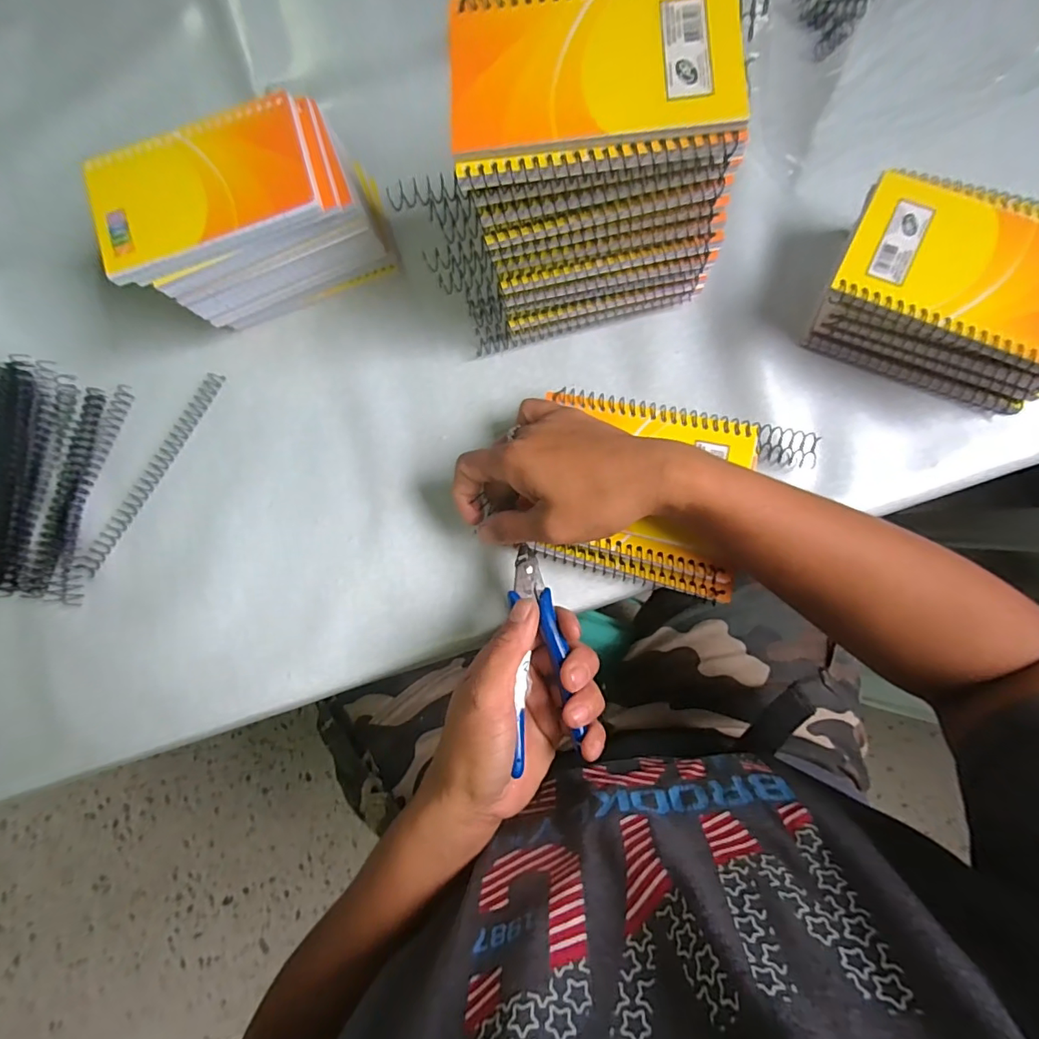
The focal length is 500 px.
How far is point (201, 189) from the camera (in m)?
0.29
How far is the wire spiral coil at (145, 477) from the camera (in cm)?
35.9
